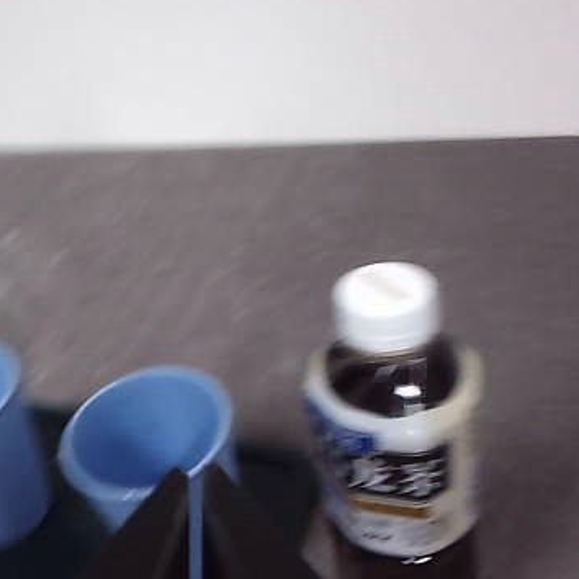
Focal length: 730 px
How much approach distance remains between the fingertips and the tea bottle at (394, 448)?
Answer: 0.105 metres
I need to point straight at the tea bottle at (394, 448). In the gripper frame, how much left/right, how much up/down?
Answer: right 0.066 metres, then down 0.056 metres
